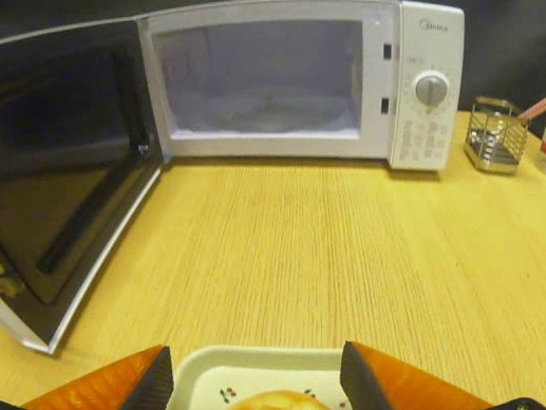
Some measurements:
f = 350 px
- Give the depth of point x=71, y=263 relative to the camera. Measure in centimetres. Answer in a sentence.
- The estimated depth of point x=71, y=263 from the camera is 24.8 centimetres.
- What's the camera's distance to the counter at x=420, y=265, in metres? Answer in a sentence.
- From where the picture was taken, the counter at x=420, y=265 is about 0.289 metres away.
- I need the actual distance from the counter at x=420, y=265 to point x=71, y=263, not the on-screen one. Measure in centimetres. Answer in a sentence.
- Measured point to point, the counter at x=420, y=265 and point x=71, y=263 are 30.4 centimetres apart.
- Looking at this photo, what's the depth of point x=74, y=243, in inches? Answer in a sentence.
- Measured from the camera, point x=74, y=243 is 10.0 inches away.
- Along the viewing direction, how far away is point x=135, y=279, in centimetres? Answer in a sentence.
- Along the camera's viewing axis, point x=135, y=279 is 30.0 centimetres out.
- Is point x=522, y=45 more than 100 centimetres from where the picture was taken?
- no
